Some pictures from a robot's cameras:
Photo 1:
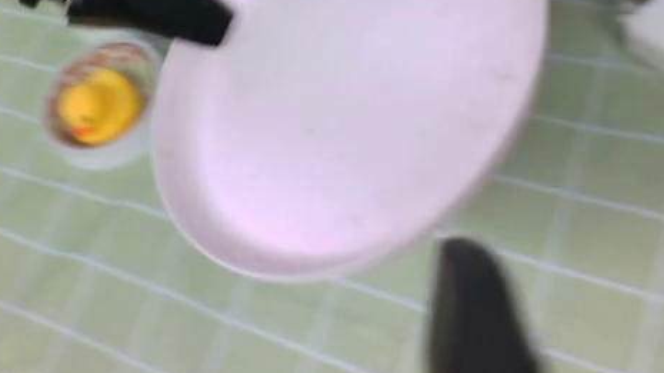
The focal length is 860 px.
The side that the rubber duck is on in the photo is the left.
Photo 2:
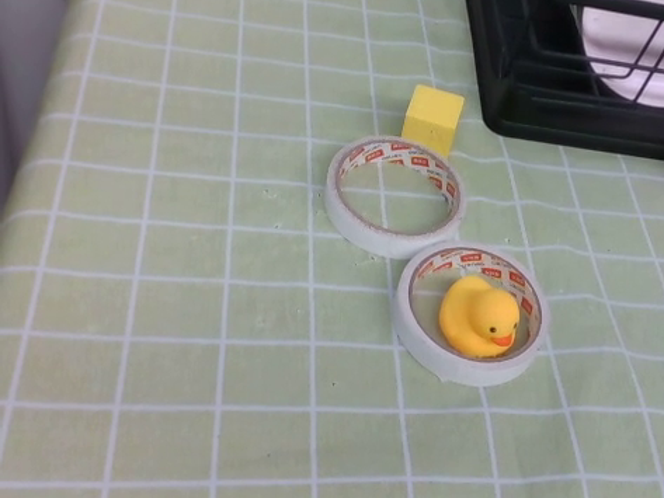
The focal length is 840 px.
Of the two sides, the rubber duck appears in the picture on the right.
